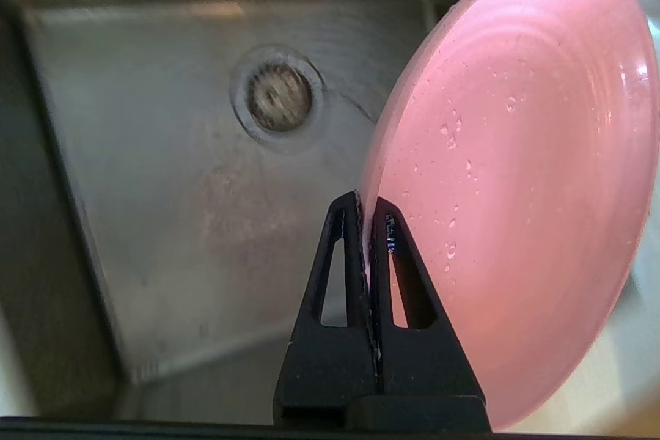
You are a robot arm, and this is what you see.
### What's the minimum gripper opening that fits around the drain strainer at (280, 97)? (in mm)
83

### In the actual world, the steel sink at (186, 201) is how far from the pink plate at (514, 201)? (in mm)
346

